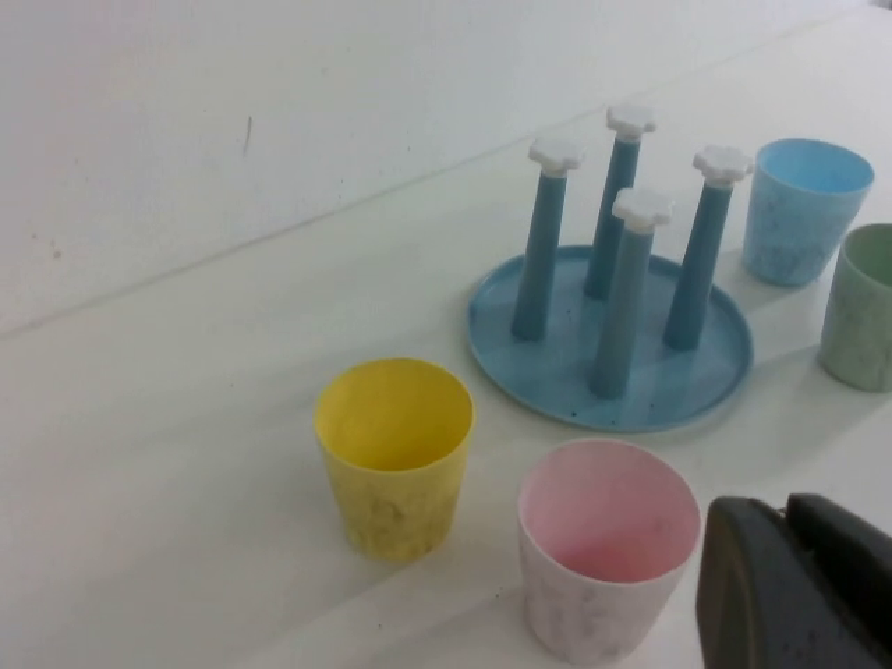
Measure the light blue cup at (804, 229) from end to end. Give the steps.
Real span ≈ 10.6 cm
Endpoints: (795, 286), (819, 140)
Span in pixels = √((819 − 795)² + (286 − 140)²) = 148 px
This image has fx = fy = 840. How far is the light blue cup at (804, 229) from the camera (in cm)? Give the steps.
Depth = focal length × real span / span in pixels = 840 × 10.6 / 148 = 60.2 cm
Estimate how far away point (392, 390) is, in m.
0.44
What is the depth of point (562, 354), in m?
0.57
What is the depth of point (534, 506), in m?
0.39
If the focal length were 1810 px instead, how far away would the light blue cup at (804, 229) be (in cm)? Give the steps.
Depth = focal length × real span / span in pixels = 1810 × 10.6 / 148 = 129.6 cm
